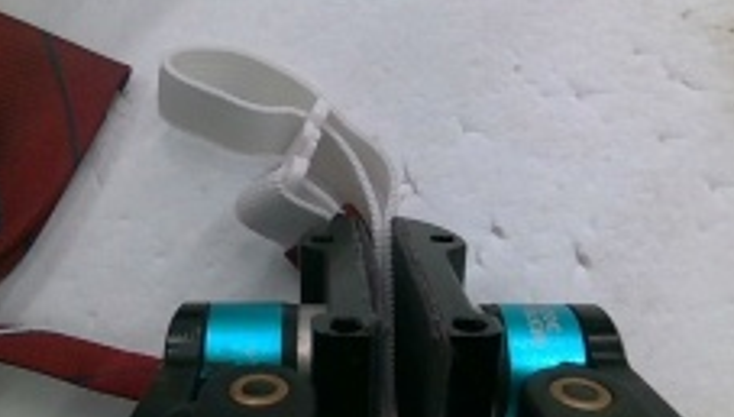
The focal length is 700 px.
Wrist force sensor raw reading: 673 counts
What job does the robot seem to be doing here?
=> Handling a piece of fabric webbing
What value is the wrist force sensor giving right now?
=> The wrist force sensor reads 673 counts.
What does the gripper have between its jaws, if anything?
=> It is holding a looped white fabric strap.
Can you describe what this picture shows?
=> A black gripper with bright blue cylindrical parts pinches a looped white strap above a white, dimpled surface, with dark red fabric at the left.
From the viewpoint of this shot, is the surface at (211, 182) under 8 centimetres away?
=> No
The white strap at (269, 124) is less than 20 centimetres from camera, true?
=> Yes
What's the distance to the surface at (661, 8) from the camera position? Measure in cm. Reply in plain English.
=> Its depth is about 13.3 centimetres.
